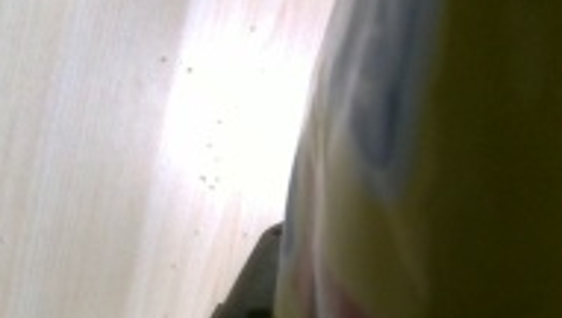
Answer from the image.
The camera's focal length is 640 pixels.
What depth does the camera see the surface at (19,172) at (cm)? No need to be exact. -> 21 cm
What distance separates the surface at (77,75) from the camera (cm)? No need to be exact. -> 22 cm
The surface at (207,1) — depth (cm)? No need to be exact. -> 27 cm
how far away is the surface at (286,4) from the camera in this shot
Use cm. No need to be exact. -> 33 cm
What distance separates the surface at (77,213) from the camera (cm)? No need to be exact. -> 23 cm
